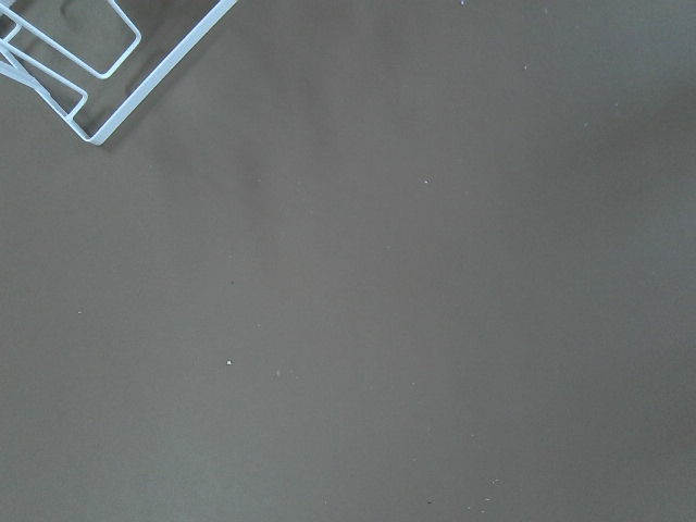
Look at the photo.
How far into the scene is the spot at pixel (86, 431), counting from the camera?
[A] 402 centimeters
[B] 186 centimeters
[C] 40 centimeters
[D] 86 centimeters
[C]
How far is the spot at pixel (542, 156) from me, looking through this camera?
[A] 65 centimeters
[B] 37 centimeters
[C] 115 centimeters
[B]
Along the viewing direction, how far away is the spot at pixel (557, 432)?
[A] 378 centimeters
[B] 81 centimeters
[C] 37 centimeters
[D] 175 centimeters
[C]
